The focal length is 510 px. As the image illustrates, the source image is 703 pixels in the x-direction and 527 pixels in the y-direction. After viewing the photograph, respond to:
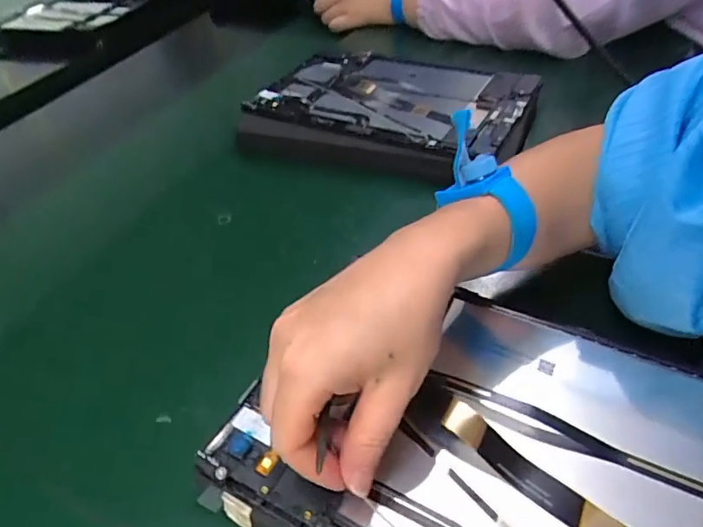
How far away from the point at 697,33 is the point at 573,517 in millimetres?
563

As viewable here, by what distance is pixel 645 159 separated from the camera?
233mm

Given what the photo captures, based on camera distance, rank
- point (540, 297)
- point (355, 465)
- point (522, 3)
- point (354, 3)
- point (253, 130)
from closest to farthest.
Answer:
1. point (355, 465)
2. point (540, 297)
3. point (253, 130)
4. point (522, 3)
5. point (354, 3)

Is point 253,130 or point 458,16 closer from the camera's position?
point 253,130

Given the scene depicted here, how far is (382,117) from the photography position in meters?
0.437

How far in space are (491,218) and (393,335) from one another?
73mm

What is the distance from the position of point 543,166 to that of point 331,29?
0.511m

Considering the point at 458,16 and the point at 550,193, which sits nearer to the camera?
the point at 550,193

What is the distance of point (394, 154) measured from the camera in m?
0.407

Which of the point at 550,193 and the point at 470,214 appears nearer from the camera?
the point at 470,214

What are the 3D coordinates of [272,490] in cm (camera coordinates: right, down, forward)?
(-3.3, 9.5, 21.3)

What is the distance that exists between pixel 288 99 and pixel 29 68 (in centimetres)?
60.4

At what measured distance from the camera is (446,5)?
571 mm

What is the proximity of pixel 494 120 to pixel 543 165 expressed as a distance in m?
0.171

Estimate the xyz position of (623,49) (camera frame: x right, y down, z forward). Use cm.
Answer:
(29.4, -23.1, 54.8)

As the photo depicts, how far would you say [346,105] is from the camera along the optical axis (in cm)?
45.5

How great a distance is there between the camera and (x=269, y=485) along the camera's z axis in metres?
0.214

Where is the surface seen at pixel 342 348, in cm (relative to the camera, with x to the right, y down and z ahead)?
(-0.3, 3.0, 17.8)

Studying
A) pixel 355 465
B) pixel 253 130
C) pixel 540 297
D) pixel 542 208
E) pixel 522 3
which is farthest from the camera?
pixel 522 3

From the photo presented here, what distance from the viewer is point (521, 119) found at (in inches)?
16.58

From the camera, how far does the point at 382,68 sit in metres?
0.507

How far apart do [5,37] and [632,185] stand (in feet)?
3.083

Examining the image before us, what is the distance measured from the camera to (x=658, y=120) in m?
0.233
